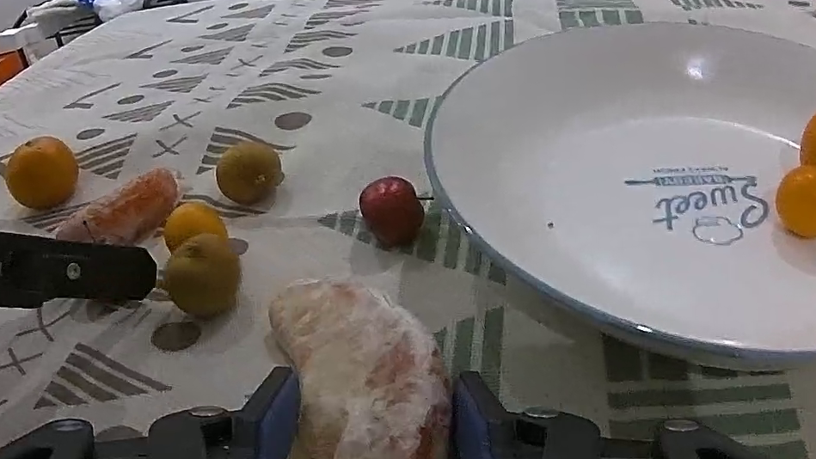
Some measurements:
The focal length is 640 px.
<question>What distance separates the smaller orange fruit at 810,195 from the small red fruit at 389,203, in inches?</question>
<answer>5.8 in.</answer>
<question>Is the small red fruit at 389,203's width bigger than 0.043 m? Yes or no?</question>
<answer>No.</answer>
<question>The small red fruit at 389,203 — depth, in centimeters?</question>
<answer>22.2 cm.</answer>
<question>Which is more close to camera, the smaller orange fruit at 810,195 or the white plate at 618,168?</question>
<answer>The smaller orange fruit.</answer>
